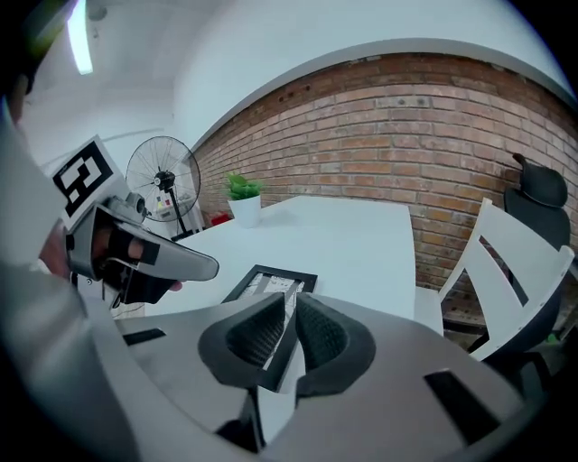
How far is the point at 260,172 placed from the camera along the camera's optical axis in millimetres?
1018

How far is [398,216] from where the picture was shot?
39.8 cm

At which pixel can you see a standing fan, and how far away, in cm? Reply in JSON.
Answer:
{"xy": [164, 180], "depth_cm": 96.0}

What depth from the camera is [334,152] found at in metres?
0.630

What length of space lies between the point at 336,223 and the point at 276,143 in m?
0.725

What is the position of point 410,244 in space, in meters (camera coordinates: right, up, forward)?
(0.267, -0.039, 0.246)

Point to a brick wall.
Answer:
(424, 134)

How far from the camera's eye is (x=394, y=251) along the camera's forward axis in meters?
0.241

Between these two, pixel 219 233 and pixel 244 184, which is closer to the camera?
pixel 244 184

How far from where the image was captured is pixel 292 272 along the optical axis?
0.196m

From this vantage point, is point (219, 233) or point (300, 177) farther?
point (300, 177)

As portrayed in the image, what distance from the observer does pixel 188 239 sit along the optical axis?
41.1 cm

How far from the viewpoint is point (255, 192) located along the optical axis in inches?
16.30

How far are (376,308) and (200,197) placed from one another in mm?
2772

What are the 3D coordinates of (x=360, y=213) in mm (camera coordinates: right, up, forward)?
(251, 50, 454)

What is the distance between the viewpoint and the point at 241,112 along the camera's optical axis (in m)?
0.892

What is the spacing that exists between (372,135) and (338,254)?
0.581m

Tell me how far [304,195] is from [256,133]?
604 millimetres
